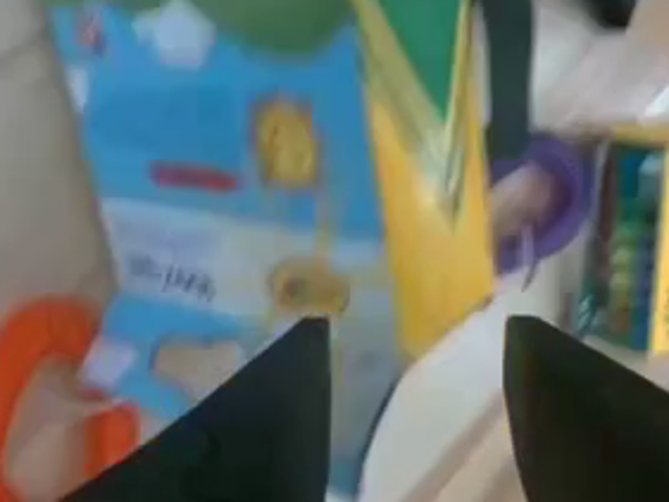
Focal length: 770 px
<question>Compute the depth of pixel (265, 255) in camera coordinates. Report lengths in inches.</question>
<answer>About 4.6 in from the camera.</answer>
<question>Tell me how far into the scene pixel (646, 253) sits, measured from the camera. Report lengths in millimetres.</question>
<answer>247 mm, roughly.</answer>
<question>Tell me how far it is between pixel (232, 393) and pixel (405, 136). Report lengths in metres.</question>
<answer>They're about 0.040 m apart.</answer>
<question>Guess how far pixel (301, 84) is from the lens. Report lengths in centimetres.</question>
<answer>It's about 10.2 cm away.</answer>
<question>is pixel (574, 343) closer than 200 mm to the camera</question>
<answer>Yes.</answer>
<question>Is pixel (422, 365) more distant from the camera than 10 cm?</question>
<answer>Yes.</answer>
